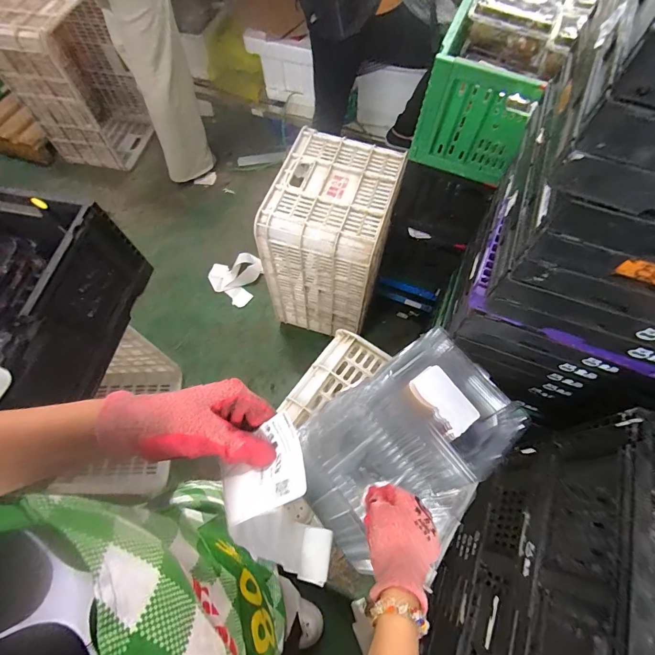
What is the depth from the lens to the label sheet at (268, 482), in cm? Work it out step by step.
Opposite edges: (284, 413), (231, 525)
Physical size across the line of sight ~ 8.6 cm
Size in the image = sqrt((284 - 231)**2 + (525 - 413)**2) = 124 px
Focal length ~ 370 px
Depth = focal length * physical size / size in the image = 370 * 8.6 / 124 = 25.7 cm
